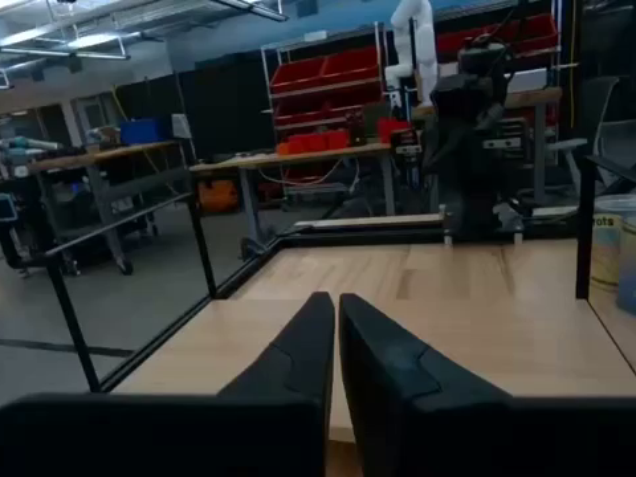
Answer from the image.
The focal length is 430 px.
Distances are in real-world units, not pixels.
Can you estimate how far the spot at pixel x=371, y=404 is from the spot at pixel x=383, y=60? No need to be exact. roughly 3.6 metres
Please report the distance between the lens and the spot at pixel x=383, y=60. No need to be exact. roughly 3.4 metres
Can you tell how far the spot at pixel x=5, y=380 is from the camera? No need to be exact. roughly 2.1 metres
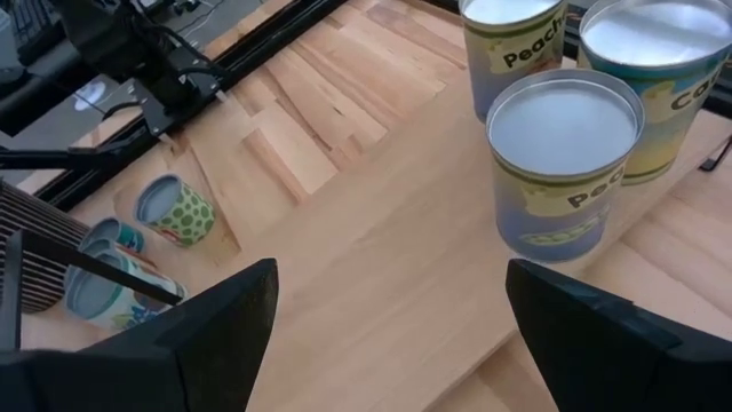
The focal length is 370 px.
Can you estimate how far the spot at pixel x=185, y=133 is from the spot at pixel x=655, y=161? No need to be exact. roughly 0.6 metres
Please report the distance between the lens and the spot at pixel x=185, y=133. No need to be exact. roughly 0.6 metres
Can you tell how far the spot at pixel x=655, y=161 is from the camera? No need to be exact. roughly 0.2 metres
